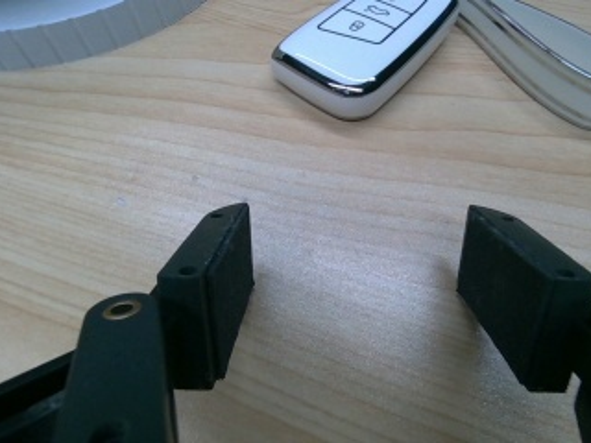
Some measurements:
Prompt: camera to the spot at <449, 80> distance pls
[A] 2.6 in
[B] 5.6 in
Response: [B]

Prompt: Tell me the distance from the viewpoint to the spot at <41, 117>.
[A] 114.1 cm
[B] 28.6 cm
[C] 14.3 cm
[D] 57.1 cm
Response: [C]

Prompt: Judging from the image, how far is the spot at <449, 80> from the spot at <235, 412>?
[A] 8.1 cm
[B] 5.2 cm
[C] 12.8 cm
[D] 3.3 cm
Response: [C]

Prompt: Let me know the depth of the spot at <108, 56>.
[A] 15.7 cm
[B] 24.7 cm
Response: [A]

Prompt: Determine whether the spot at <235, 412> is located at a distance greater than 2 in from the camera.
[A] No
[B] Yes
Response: [B]

